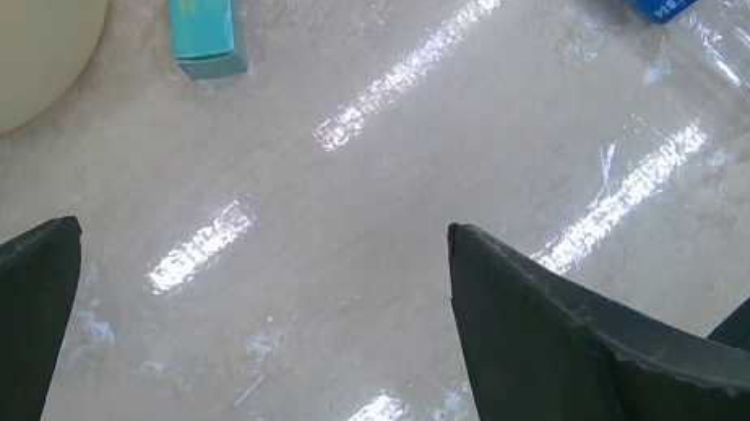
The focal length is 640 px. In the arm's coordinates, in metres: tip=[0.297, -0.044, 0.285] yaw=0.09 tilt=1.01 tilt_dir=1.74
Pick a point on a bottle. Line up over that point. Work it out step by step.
Bottle: pixel (728, 4)
Where the gripper would land: (326, 238)
Error right in the image ≈ 0.261 m
Error up in the image ≈ 0.149 m
Image right, in the arm's axes = (cos(yaw), sin(yaw)) = (cos(0.09), sin(0.09)) = (0.996, 0.090)
Image up, in the arm's axes = (-sin(yaw), cos(yaw)) = (-0.090, 0.996)
Move = error right · image right + error up · image up = 0.261 · (0.996, 0.090) + 0.149 · (-0.090, 0.996) = (0.247, 0.172) m
Target = tip + move = (0.297, -0.044) + (0.247, 0.172) = (0.544, 0.128) m
Length of the move = √(0.247² + 0.172²) = 0.301 m
Already lined up (within 0.02 m)? 0.301 ≥ 0.02, so no
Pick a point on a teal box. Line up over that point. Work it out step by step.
Teal box: pixel (205, 28)
Where the gripper would land: (326, 238)
Error right in the image ≈ -0.071 m
Error up in the image ≈ 0.128 m
Image right, in the arm's axes = (cos(yaw), sin(yaw)) = (cos(0.09), sin(0.09)) = (0.996, 0.090)
Image up, in the arm's axes = (-sin(yaw), cos(yaw)) = (-0.090, 0.996)
Move = error right · image right + error up · image up = -0.071 · (0.996, 0.090) + 0.128 · (-0.090, 0.996) = (-0.082, 0.121) m
Target = tip + move = (0.297, -0.044) + (-0.082, 0.121) = (0.215, 0.077) m
Length of the move = √((-0.082)² + 0.121²) = 0.146 m
Already lined up (within 0.02 m)? 0.146 ≥ 0.02, so no
